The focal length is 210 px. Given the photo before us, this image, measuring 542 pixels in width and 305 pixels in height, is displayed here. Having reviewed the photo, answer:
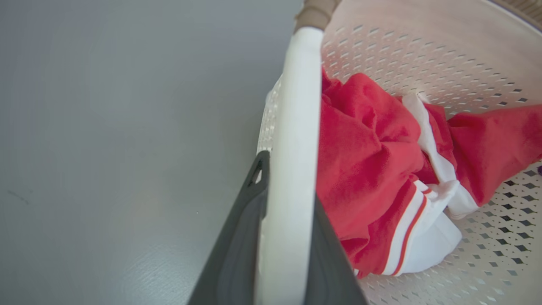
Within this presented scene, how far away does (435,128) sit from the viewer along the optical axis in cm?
18.3
